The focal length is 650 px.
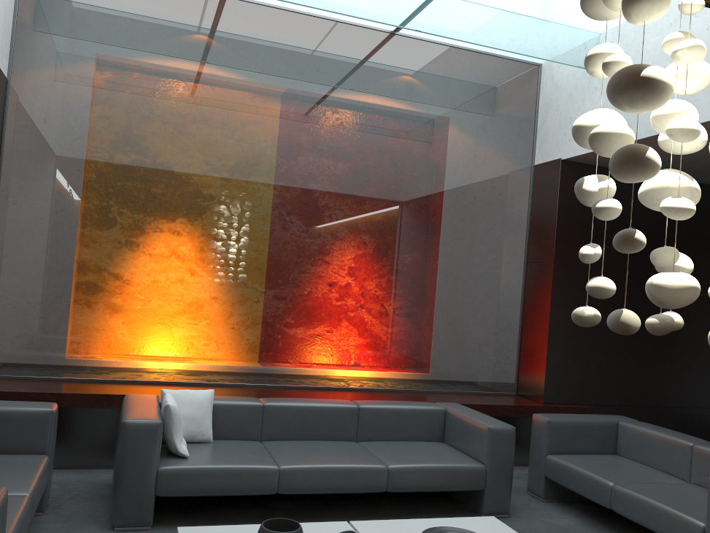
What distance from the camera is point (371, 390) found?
245 inches

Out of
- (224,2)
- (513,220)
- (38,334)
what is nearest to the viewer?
(38,334)

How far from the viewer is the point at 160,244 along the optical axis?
561cm

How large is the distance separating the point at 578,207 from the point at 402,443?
3039 millimetres

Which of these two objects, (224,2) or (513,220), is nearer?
(224,2)

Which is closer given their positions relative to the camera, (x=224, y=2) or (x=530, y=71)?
(x=224, y=2)

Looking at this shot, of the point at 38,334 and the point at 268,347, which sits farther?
the point at 268,347

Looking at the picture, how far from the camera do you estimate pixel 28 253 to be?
528 centimetres

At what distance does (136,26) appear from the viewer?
18.3ft

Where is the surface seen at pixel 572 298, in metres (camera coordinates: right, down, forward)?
(2.15, 0.32, 6.41)

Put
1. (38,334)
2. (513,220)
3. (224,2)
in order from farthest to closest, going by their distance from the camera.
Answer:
(513,220), (224,2), (38,334)

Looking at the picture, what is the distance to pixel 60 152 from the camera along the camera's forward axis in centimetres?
537

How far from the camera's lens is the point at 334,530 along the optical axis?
375cm

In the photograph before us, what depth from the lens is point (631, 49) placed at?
5.61 m

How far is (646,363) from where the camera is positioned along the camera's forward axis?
670cm

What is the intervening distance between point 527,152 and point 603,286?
5.40 meters

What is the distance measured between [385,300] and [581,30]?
10.1 feet

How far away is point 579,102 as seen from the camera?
622cm

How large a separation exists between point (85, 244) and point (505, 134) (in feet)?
13.8

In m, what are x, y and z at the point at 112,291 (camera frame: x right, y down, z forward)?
(-2.06, 0.21, 5.48)

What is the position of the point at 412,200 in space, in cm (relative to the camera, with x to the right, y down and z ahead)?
(57, -65, 639)

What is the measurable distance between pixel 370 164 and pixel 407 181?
416 millimetres

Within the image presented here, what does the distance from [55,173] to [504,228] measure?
4274 mm
